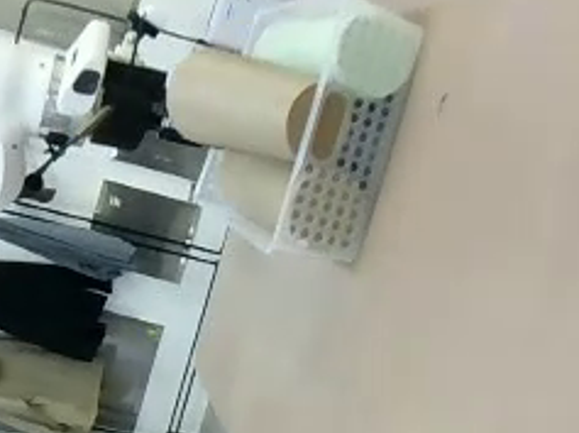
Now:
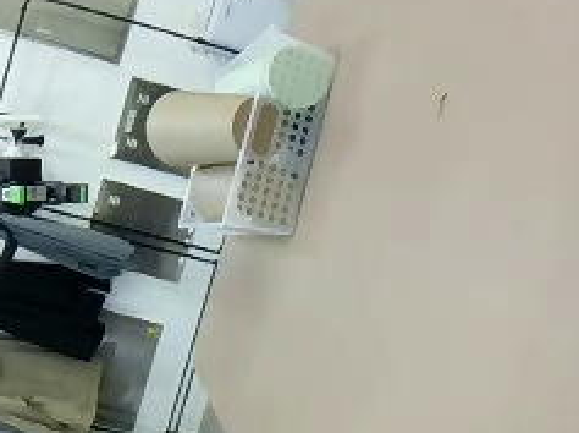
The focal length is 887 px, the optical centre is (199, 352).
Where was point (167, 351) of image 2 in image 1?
[168, 352]
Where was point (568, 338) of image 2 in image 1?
[567, 339]
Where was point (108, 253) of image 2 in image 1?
[109, 253]
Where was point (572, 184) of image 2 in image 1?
[572, 185]
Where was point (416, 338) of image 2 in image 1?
[416, 339]
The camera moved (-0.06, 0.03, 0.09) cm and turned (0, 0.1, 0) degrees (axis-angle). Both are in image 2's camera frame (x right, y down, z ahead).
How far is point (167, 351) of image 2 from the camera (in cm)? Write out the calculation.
Match in image 1: (168, 352)
Lens distortion: small
Corrected for the turn = (168, 352) rotated by (0, -0.1, 0) degrees = (166, 352)
Shift in x = 166 - 167 = -1 px, too small to triangulate
Estimated depth ≈ 438.5 cm
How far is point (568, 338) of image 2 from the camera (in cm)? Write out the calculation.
Match in image 1: (567, 339)
Lens distortion: too large to triangulate
Estimated depth ≈ 39.4 cm
